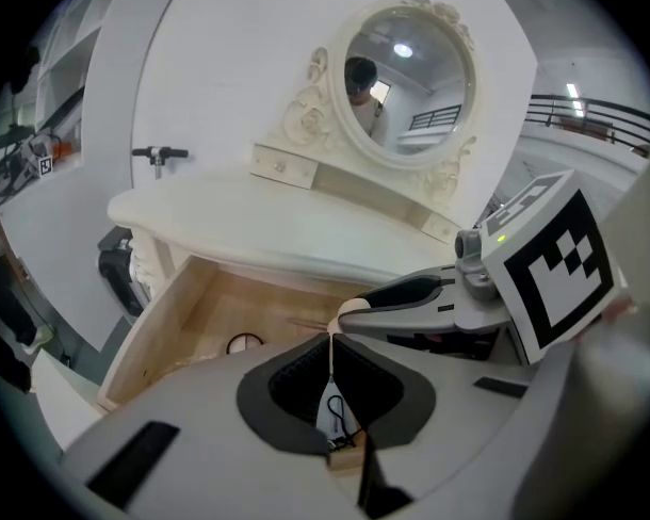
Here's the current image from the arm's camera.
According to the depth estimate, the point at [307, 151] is 0.441 m from the camera.
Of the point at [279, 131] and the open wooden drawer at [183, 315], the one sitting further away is the point at [279, 131].
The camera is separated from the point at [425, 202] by 0.430 m.
